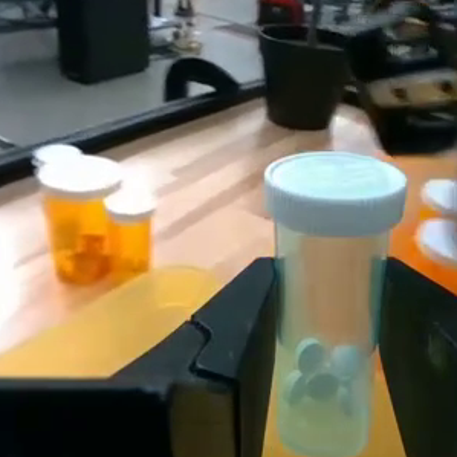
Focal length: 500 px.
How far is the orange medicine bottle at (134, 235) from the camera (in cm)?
28.0
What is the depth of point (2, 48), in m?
3.65
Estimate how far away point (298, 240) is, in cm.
9.1
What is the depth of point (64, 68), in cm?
323.5
